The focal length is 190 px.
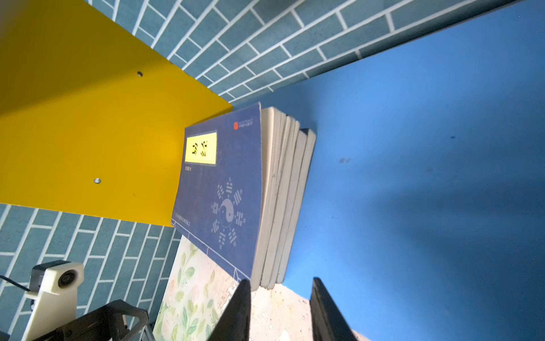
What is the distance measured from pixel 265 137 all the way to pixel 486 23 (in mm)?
159

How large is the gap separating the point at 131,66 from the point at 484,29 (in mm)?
329

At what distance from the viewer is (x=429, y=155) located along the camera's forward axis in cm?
12.4

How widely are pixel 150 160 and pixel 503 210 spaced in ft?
1.06

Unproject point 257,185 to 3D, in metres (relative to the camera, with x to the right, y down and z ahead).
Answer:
(-0.014, 0.005, 0.146)

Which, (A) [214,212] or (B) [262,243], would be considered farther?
(A) [214,212]

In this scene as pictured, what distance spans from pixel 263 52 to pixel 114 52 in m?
0.29

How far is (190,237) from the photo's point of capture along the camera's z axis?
0.22 m

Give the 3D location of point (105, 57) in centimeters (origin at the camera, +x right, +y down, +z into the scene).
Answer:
(-19.3, -12.7, 21.5)

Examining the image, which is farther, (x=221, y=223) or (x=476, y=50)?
(x=221, y=223)

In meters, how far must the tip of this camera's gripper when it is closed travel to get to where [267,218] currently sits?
0.06

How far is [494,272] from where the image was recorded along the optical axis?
92 millimetres

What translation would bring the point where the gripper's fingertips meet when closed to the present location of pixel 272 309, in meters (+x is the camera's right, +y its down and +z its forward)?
(-0.007, 0.161, 0.238)

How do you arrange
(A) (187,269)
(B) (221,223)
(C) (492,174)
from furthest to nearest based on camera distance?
(A) (187,269) → (B) (221,223) → (C) (492,174)

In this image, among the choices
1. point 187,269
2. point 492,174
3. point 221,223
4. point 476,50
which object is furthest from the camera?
point 187,269

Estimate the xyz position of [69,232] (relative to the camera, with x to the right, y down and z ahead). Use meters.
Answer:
(-0.542, 0.132, 0.500)

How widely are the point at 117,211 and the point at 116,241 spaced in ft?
1.53

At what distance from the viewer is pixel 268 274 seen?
15.5cm

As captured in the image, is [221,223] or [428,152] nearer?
[428,152]

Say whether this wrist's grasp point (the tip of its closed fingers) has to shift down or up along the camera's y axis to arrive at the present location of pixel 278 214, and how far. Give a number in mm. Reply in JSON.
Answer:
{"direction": "up", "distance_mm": 23}

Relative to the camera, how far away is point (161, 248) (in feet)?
2.16

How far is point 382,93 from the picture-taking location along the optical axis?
15.7 centimetres

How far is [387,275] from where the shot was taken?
12.0cm

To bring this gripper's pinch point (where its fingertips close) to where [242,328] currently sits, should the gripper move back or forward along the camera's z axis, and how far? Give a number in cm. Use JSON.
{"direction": "back", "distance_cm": 2.4}

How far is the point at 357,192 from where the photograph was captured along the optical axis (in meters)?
0.15

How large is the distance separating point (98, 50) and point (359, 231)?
31.4 cm

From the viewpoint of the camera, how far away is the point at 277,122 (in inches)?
5.76
